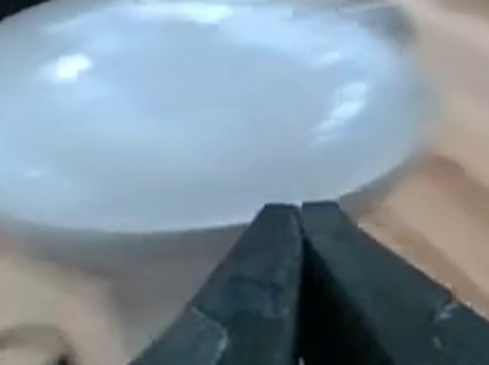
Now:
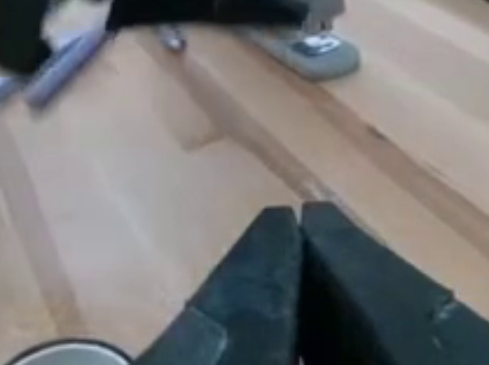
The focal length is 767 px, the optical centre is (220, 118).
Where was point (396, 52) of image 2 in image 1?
[467, 80]
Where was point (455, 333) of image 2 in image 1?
on the gripper
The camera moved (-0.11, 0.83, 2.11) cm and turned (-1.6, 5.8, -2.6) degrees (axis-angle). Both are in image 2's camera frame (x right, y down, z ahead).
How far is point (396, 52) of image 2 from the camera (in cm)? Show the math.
In image 1: (467, 80)
Lens distortion: small
With the camera's turn undone = (467, 80) rotated by (1.6, -5.8, 2.6) degrees = (386, 69)
Shift in y = 69 - 52 = 17 px
Pixels from centre = 69 - 118 = -49 px
Depth = (focal length × move down - pixels from centre × move ahead) / shift = (767 × 0.83 - (-49) × 2.11) / 17 = (636.61 - (-103.39)) / 17 = 740 / 17 = 43.5 cm
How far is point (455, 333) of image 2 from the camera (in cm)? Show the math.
In image 1: it moves with the camera, so can't triangulate
Depth ≈ 6.8 cm
